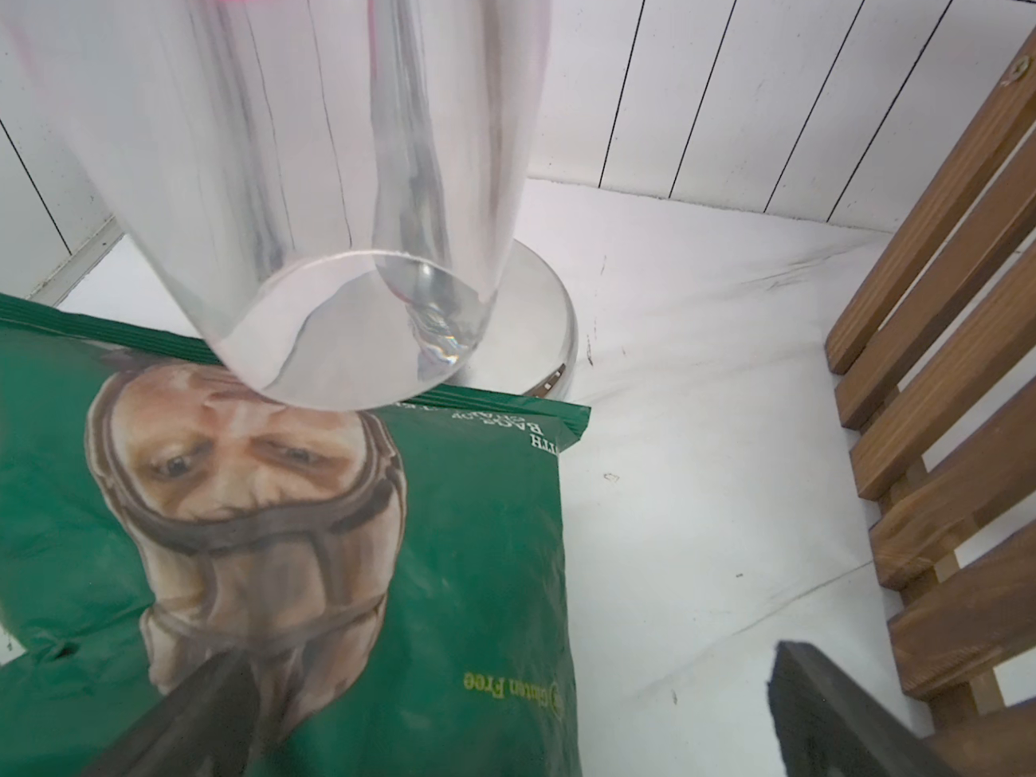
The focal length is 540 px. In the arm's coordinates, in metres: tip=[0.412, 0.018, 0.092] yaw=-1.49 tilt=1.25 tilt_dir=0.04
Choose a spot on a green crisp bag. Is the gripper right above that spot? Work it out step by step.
Green crisp bag: pixel (376, 585)
Spot straight below the gripper: (457, 768)
Error right in the image ≈ -0.024 m
Error up in the image ≈ 0.024 m
Image right, in the arm's axes = (cos(yaw), sin(yaw)) = (cos(-1.49), sin(-1.49)) = (0.081, -0.997)
Image up, in the arm's axes = (-sin(yaw), cos(yaw)) = (0.997, 0.081)
Move = error right · image right + error up · image up = -0.024 · (0.081, -0.997) + 0.024 · (0.997, 0.081) = (0.022, 0.026) m
Target = tip + move = (0.412, 0.018) + (0.022, 0.026) = (0.434, 0.044) m
Length of the move = √(0.022² + 0.026²) = 0.034 m
Lined up (within 0.02 m)? 0.034 ≥ 0.02, so no
